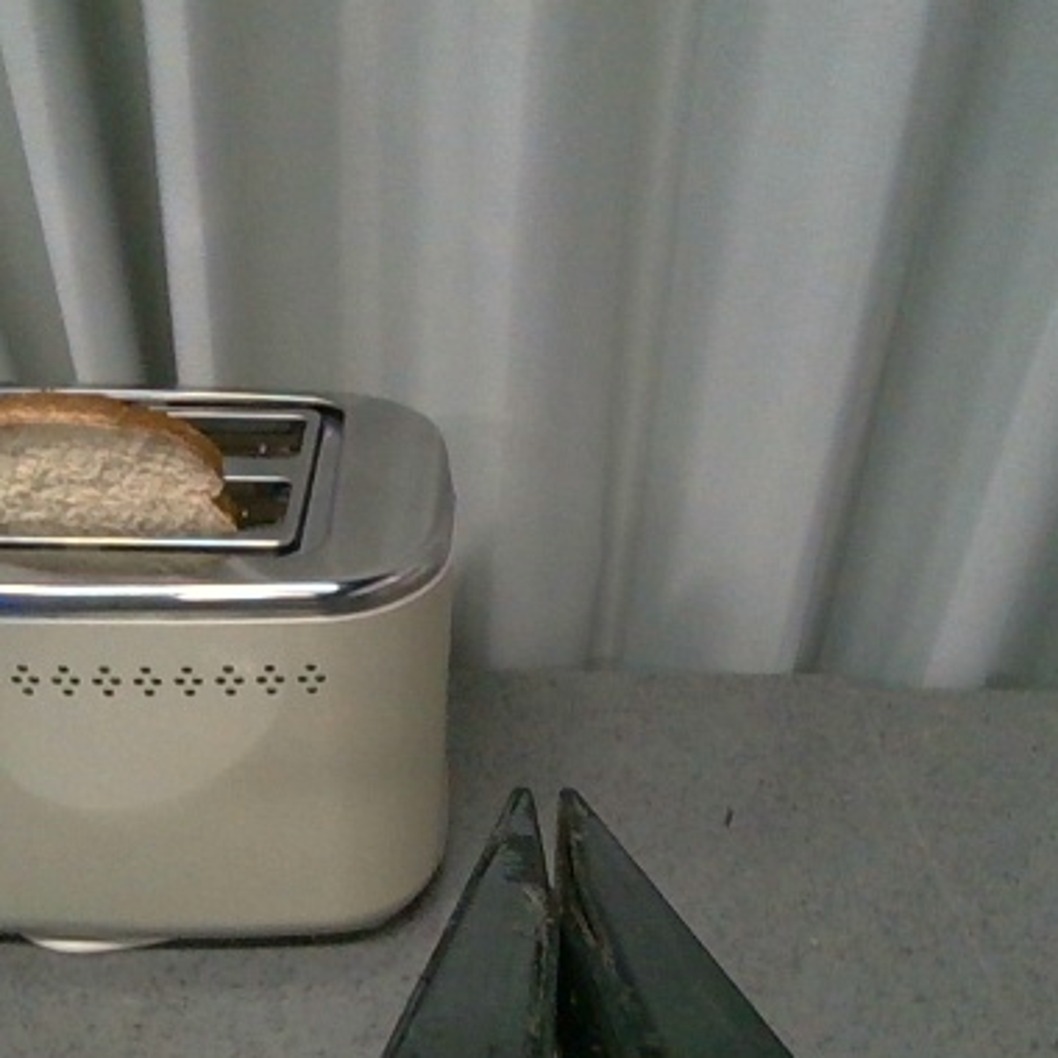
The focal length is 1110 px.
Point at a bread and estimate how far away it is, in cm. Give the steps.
Location: (37, 466)
Edges: (86, 396), (86, 535)
Apparent size = 535 − 396 = 139 px
Actual size ≈ 4.7 cm
Distance = focal length × actual size / apparent size = 1110 × 4.7 / 139 = 37.5 cm
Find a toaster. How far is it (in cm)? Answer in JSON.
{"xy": [62, 739], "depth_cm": 37.7}
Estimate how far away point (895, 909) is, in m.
0.470
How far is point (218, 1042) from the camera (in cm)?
41.4
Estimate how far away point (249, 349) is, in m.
0.546
